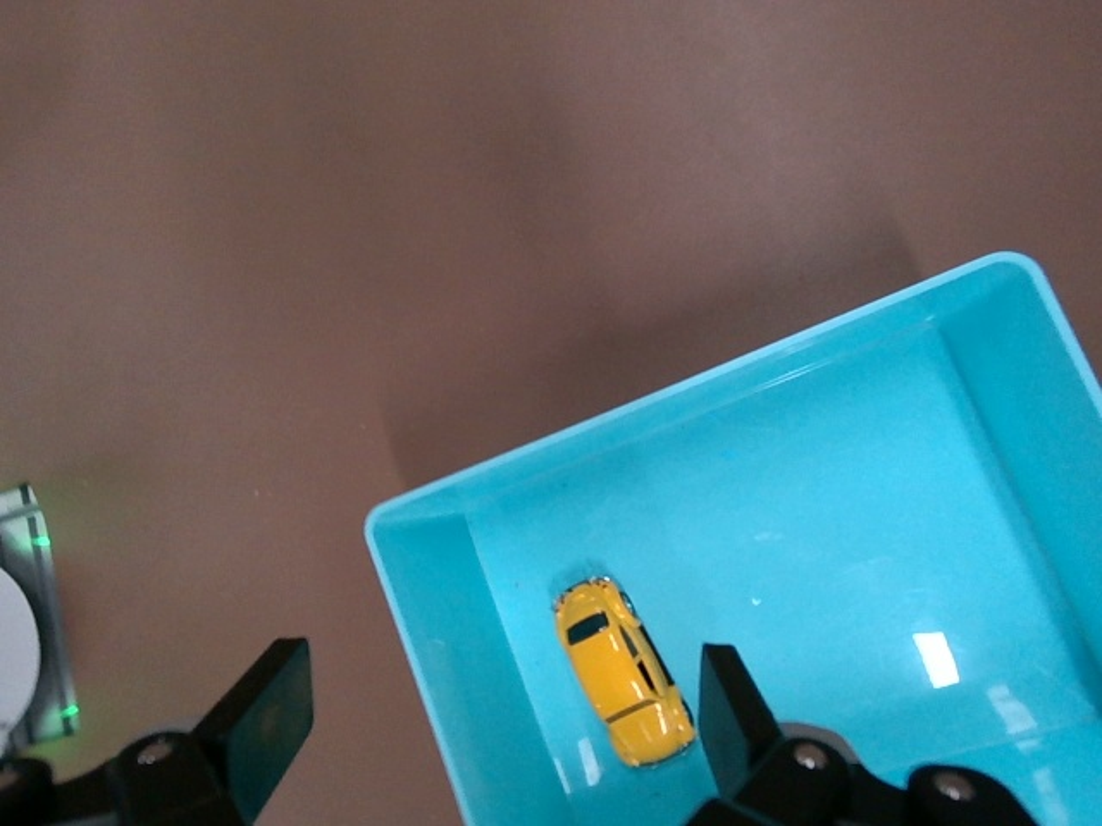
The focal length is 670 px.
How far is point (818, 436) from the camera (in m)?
0.369
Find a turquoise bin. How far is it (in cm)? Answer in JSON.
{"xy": [965, 448], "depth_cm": 35.1}
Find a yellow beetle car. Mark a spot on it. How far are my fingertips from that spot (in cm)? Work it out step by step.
Where the fingertips would meet: at (511, 658), depth ≈ 16.4 cm
Yellow beetle car: at (624, 671), depth ≈ 35.9 cm
Forward = object depth − fingertip depth = 35.9 − 16.4 = 19.5 cm
Right of the fingertips ≈ 4.8 cm
Down from the fingertips ≈ 7.9 cm
Total distance = √(forward² + right² + down²) = √(19.5² + 4.8² + 7.9²) = 21.6 cm
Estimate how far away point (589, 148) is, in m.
0.410
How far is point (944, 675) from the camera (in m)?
0.348
